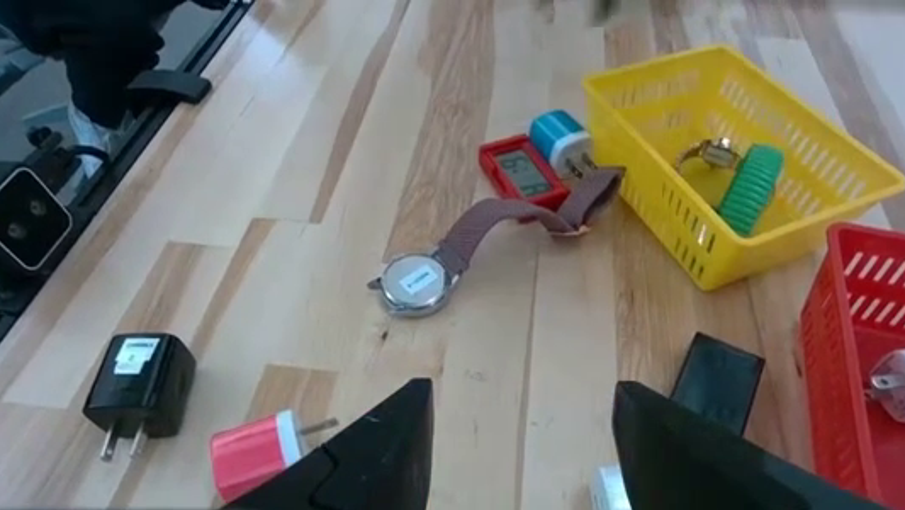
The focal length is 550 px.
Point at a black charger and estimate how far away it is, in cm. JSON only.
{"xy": [138, 383], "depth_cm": 23.7}
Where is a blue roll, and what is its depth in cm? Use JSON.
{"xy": [557, 138], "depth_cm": 34.6}
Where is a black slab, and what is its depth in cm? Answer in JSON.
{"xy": [719, 383], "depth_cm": 25.8}
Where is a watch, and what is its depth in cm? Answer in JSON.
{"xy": [413, 283], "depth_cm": 29.8}
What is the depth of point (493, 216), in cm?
30.6
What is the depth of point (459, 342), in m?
0.288
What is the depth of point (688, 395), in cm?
25.6
